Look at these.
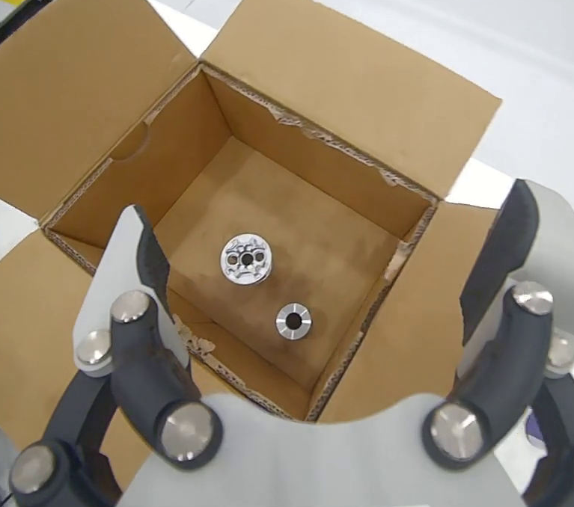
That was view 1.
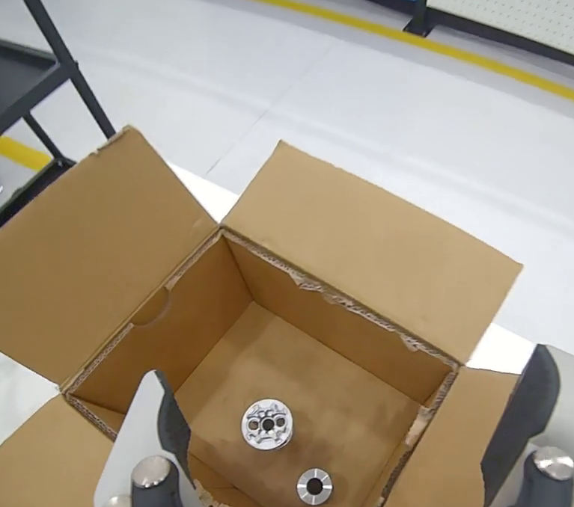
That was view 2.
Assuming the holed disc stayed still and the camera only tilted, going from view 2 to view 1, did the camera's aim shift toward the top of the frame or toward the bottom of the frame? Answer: Toward the bottom of the frame.
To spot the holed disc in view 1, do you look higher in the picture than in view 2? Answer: Yes.
